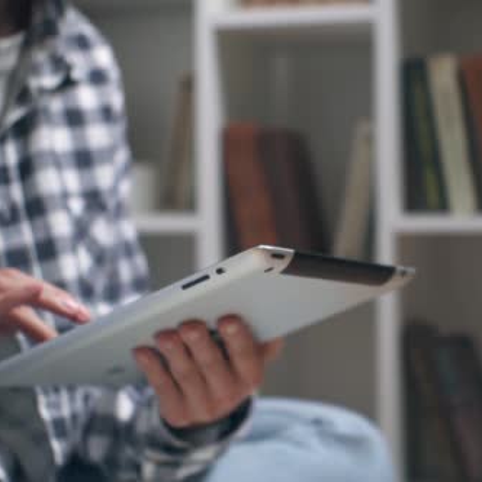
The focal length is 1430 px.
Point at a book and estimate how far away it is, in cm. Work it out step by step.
Position in the image: (452, 134)
Edges: (440, 54), (463, 214)
Apparent span = sqrt((463 - 440)^2 + (214 - 54)^2) = 162 px
Actual span ≈ 22.3 cm
Distance from the camera = focal length * actual span / apparent span = 1430 * 22.3 / 162 = 196.8 cm
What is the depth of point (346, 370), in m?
2.310
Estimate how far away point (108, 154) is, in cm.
167.6
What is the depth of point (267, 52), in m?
2.259
